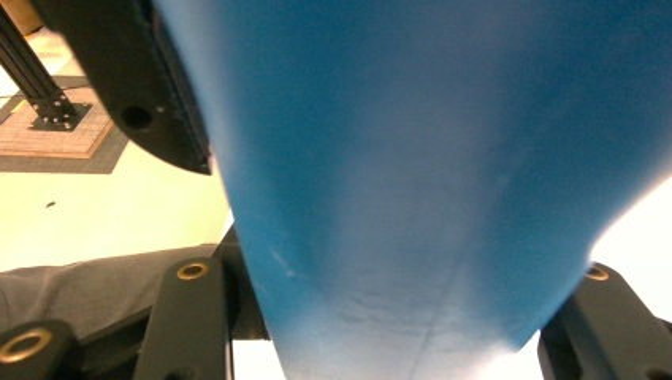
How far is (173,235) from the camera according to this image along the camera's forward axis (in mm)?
1048

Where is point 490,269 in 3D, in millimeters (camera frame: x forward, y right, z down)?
(58, 26, 14)

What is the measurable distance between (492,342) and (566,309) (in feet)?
0.057

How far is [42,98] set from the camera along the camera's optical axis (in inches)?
53.07

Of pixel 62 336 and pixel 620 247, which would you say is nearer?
pixel 62 336

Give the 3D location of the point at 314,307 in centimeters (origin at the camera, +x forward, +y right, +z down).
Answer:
(6.7, -0.4, 2.3)

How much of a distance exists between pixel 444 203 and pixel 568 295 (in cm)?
3.9

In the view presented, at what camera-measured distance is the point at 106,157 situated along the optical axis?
125.0 centimetres

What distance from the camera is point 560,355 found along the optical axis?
68mm

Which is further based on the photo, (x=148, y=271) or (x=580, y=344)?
(x=148, y=271)

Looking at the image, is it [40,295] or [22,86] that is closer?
[40,295]

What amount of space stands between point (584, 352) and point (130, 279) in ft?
1.357

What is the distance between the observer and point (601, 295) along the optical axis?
66 mm

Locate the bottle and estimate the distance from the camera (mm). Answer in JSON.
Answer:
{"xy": [412, 159], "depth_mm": 44}

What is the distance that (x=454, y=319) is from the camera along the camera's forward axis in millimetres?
69

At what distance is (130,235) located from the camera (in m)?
1.036

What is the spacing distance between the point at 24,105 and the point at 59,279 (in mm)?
1538

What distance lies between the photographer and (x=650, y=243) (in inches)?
13.49
